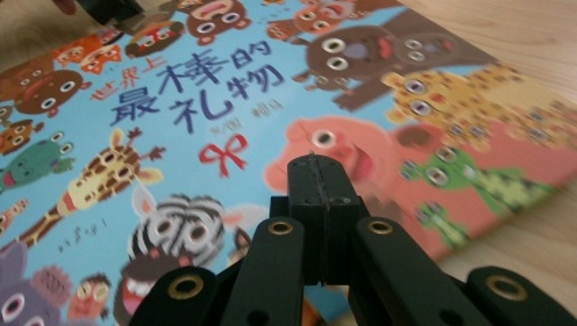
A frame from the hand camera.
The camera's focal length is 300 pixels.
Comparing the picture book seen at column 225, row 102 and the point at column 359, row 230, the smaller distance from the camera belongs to the point at column 359, row 230.
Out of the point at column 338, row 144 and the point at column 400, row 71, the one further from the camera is the point at column 400, row 71.
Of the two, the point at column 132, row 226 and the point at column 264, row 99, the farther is the point at column 264, row 99.
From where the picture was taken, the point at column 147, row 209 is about 0.111 m away.
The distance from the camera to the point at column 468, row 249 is 0.113 m.
